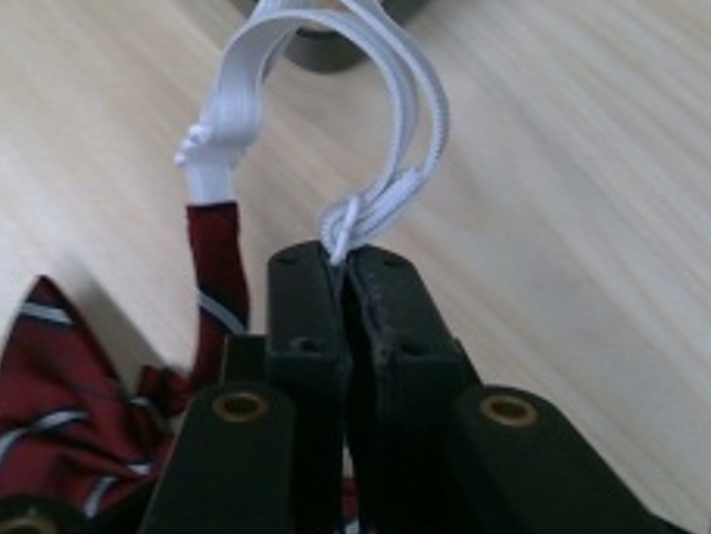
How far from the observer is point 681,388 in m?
0.196

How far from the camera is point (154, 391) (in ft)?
0.642

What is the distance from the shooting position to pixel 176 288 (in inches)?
7.89

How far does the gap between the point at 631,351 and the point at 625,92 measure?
73 millimetres

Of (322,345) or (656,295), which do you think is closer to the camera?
(322,345)

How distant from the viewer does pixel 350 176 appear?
20.2 centimetres

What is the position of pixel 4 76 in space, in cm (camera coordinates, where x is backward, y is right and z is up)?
(-20.6, -11.4, 6.2)

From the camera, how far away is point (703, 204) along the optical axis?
0.200m

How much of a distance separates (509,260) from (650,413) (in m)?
0.055

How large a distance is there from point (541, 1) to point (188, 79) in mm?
108

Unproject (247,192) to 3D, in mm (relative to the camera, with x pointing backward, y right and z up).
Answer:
(-202, -33, 23)

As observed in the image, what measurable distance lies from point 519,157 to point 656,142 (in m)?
0.038

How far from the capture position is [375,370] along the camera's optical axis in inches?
3.09

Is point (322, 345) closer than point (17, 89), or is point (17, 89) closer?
point (322, 345)

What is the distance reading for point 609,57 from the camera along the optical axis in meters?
0.204

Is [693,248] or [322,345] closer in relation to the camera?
[322,345]

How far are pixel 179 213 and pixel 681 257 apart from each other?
0.143 metres

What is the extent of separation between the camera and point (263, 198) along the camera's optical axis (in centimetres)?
20.2

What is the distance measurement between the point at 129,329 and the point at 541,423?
0.508 ft

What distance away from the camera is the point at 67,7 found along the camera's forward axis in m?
0.208

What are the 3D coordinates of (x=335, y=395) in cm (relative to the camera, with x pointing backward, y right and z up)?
(-7.7, -0.3, -1.4)
